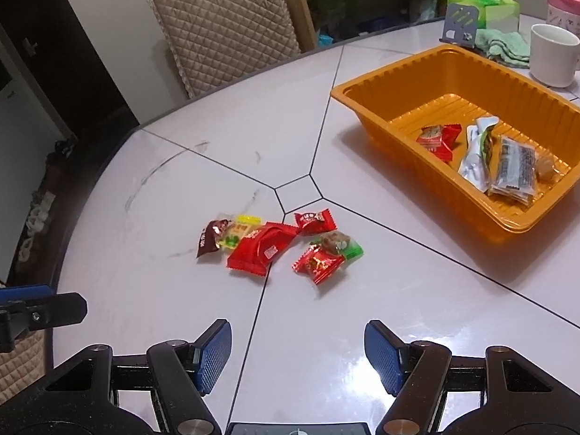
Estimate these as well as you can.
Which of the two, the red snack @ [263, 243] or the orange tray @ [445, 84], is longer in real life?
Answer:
The orange tray
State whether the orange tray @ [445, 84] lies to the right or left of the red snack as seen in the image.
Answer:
Right
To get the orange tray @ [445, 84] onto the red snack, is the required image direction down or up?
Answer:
Down
